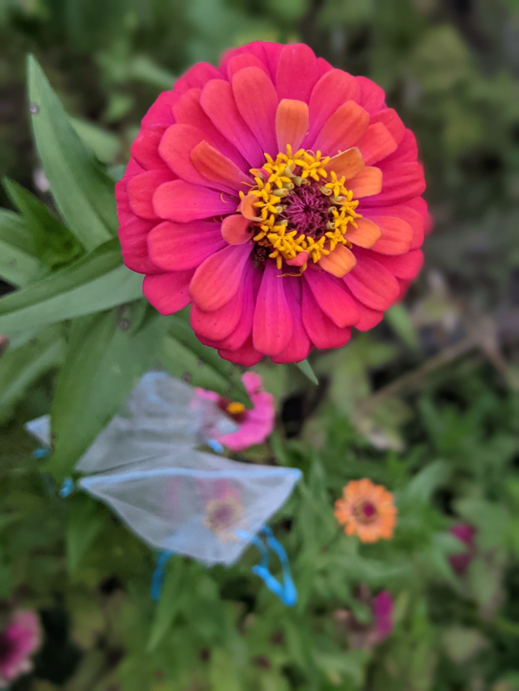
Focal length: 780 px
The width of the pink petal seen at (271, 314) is one centimetre.
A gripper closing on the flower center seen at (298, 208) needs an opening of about three centimetres.
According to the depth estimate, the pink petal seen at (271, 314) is twenty-one centimetres from the camera.
